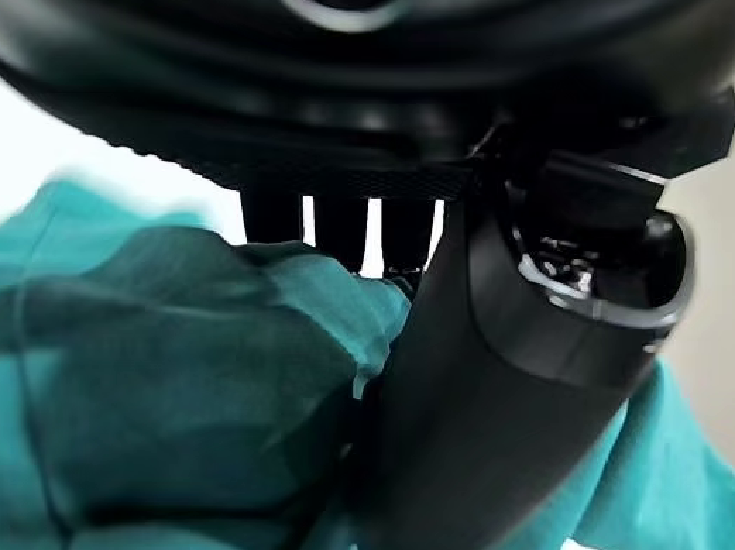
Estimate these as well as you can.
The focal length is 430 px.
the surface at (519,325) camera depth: 6.5 centimetres
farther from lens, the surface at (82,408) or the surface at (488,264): the surface at (82,408)
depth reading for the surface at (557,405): 6.9 centimetres
